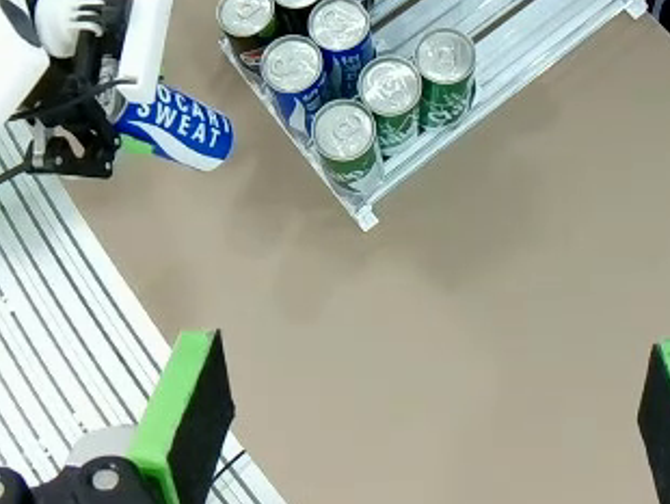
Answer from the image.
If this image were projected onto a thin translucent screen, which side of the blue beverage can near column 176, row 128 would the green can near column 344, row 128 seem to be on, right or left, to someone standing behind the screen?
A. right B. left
B
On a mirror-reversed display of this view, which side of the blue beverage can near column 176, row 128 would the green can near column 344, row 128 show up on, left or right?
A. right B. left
B
